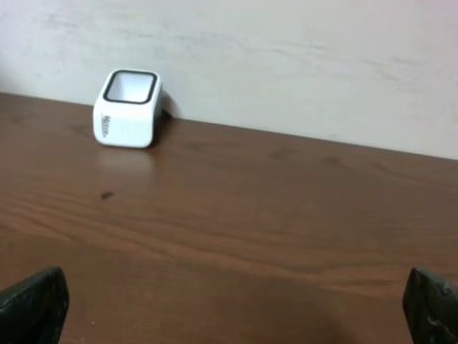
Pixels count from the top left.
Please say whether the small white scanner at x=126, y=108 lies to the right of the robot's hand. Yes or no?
No
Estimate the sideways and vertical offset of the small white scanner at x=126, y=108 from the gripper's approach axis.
Go 15.5 cm left and 4.2 cm down.
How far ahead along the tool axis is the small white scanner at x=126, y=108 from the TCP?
Looks like 40.5 cm.
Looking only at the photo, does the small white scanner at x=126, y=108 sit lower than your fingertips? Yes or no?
No.
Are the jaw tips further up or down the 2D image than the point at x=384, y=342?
In the 2D image, the jaw tips appear further up.
